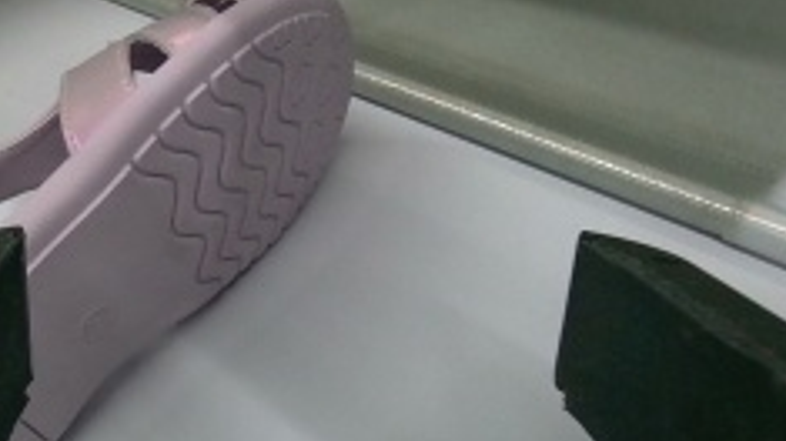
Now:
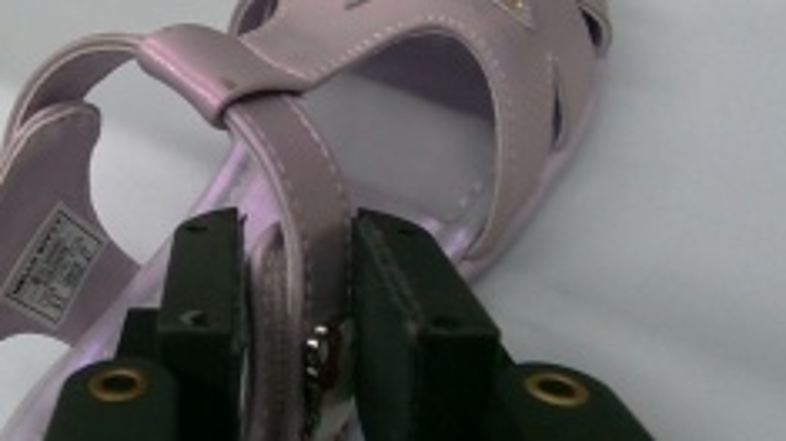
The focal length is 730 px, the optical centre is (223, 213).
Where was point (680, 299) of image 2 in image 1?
out of view
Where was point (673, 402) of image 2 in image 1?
out of view
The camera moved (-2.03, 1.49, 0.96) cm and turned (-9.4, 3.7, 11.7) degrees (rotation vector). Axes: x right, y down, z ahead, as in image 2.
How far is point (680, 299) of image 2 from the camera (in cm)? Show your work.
Same point in image 1: out of view, so can't triangulate
Depth ~ 13.0 cm
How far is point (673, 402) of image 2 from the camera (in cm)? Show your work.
Same point in image 1: out of view, so can't triangulate
Depth ~ 12.2 cm
